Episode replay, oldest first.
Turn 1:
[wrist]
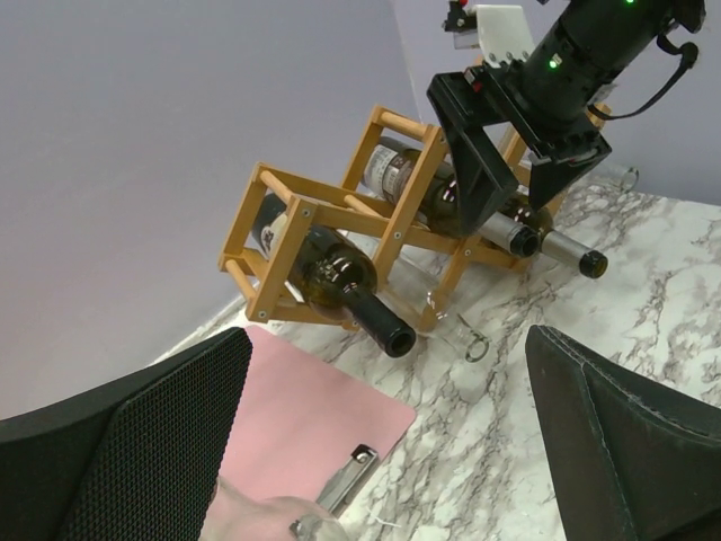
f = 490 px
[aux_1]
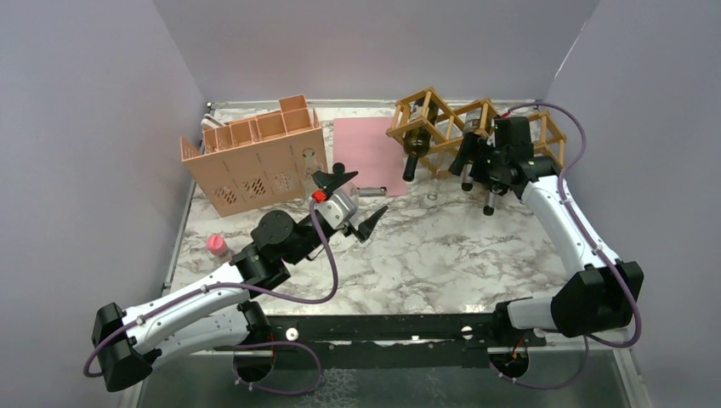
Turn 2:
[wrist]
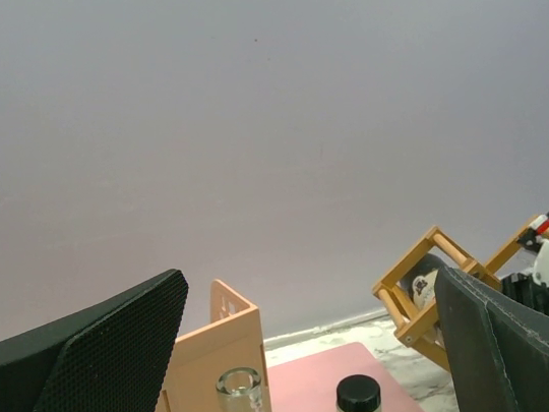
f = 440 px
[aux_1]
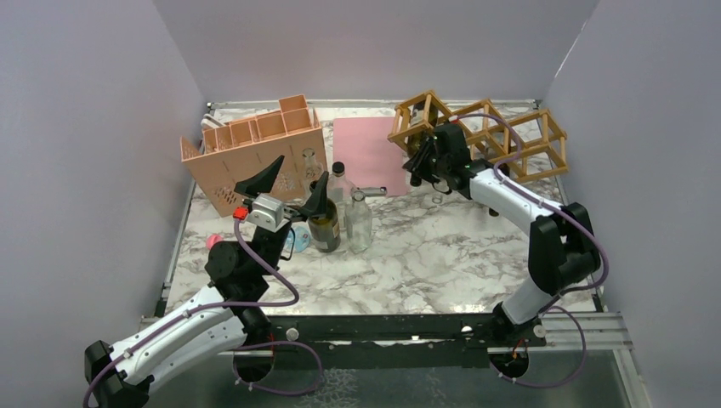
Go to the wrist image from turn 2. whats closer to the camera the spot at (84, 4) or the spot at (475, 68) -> Checking the spot at (84, 4) against the spot at (475, 68), the one with less depth is the spot at (84, 4).
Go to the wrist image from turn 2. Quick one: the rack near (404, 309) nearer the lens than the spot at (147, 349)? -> No.
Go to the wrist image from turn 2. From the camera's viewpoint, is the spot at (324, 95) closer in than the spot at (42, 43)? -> No.
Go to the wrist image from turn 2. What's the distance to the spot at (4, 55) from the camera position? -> The depth at the spot at (4, 55) is 0.581 m.
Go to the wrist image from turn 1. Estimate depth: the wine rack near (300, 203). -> The wine rack near (300, 203) sits 0.433 m from the camera.
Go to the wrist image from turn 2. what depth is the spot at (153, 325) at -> The range from the camera to the spot at (153, 325) is 0.125 m.
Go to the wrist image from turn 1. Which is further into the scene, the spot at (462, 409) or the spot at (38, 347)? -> Of the spot at (462, 409) and the spot at (38, 347), the one sitting further away is the spot at (38, 347).
